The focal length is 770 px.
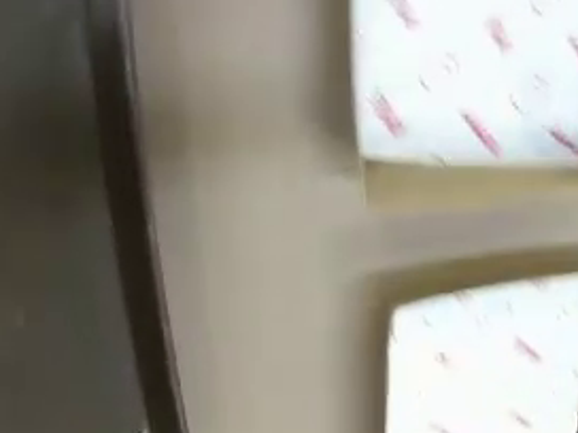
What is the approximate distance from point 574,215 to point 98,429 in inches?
9.80

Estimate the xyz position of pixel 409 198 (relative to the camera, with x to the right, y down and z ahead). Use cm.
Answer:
(5.2, -0.8, 33.0)

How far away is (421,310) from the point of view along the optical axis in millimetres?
345

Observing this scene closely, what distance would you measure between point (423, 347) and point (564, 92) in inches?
5.39

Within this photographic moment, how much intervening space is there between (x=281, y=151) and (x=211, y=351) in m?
0.097

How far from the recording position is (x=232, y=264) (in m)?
0.332

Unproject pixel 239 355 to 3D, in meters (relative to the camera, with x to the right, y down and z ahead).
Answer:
(-0.023, 0.063, 0.348)

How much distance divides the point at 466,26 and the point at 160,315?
17.8cm

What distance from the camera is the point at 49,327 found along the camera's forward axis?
0.323m

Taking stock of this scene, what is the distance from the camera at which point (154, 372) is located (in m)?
0.338

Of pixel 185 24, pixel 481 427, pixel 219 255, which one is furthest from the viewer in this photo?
pixel 481 427

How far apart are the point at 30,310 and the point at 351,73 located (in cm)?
16.9

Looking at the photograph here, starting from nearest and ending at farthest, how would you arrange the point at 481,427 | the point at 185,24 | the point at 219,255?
the point at 185,24, the point at 219,255, the point at 481,427

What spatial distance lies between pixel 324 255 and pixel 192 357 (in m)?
0.076

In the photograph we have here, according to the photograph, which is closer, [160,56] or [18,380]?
[160,56]

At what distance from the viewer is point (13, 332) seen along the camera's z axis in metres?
0.321

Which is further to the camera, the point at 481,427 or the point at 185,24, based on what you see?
the point at 481,427

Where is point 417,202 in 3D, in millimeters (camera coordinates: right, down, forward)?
(56, -6, 331)

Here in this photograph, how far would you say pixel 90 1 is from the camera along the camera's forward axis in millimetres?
282

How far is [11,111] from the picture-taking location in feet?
0.952

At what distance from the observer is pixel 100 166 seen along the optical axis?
0.995 ft

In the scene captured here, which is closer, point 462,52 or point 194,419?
point 462,52

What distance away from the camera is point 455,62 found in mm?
316
